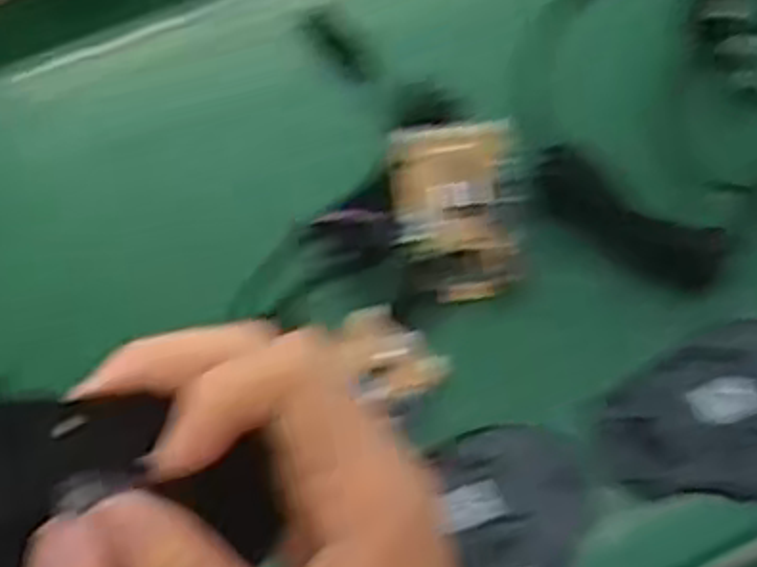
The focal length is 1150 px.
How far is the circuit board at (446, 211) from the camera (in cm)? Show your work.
Opposite edges: (455, 122), (455, 303)
Real span ≈ 8.3 cm
Span in pixels = 303 − 122 = 181 px
Distance = focal length × real span ÷ span in pixels = 1150 × 8.3 ÷ 181 = 52.7 cm
